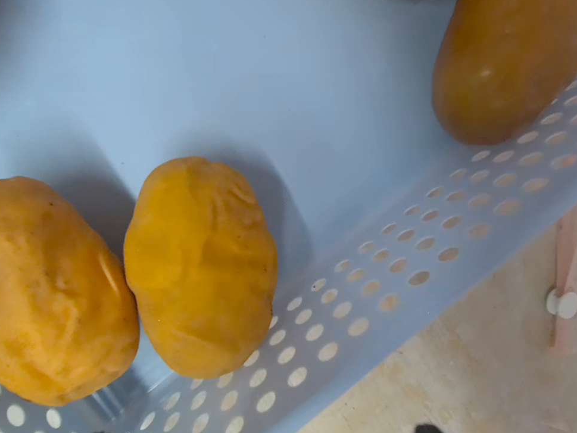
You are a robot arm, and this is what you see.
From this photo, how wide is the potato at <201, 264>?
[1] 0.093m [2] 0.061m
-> 2
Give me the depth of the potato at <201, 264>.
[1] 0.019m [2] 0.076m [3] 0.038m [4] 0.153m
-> 4
